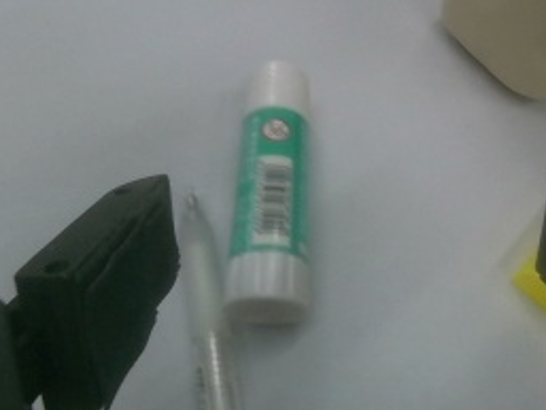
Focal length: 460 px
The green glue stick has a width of 2.3 cm.
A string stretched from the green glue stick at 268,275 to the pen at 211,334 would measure 3.1 cm.
